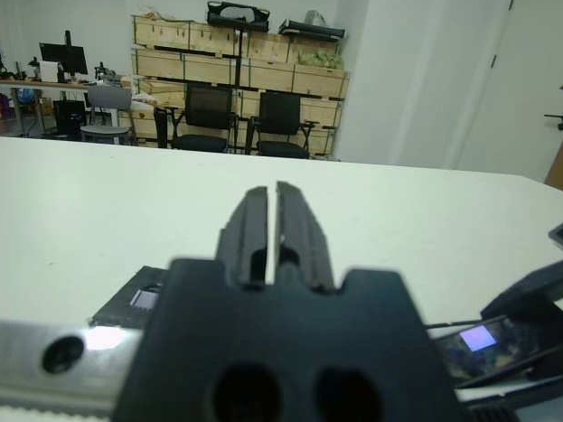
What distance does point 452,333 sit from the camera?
0.17 metres

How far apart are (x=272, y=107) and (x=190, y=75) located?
908mm

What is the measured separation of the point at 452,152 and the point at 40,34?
4.87 m

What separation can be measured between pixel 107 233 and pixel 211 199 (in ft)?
0.46

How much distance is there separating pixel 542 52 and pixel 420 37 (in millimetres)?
1034

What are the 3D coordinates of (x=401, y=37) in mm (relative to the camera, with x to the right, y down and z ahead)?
(1203, -1742, 2746)

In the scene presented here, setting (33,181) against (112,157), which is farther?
(112,157)

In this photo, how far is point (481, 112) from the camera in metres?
2.91

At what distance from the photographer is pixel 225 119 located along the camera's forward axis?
2.68 meters

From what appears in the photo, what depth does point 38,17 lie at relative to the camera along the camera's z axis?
2.71 m

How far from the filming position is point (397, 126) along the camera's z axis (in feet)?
10.08

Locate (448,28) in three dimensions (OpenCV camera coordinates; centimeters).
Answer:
(167.1, -182.8, 273.4)

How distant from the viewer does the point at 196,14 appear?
276.6 centimetres

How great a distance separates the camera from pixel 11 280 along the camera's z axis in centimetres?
18.2

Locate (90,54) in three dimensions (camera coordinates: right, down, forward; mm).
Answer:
(-2176, -1789, 2929)

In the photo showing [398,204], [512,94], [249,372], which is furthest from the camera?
[512,94]

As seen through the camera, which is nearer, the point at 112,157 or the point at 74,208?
the point at 74,208

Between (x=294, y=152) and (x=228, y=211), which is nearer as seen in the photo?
(x=228, y=211)

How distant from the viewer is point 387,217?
38.7cm

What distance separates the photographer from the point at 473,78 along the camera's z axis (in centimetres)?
292.2

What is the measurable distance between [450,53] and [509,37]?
515mm

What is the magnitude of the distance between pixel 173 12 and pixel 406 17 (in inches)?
92.63

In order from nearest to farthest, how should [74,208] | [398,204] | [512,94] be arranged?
1. [74,208]
2. [398,204]
3. [512,94]
